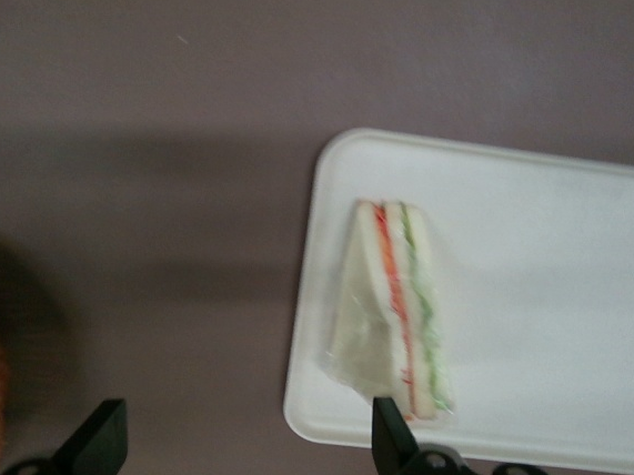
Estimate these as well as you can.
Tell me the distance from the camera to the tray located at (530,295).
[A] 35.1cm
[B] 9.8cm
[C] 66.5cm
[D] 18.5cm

A

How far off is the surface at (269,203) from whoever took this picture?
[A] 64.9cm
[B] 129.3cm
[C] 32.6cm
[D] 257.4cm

C

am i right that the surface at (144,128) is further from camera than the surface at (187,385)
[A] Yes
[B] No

B

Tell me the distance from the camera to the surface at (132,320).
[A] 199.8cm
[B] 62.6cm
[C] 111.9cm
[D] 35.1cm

D

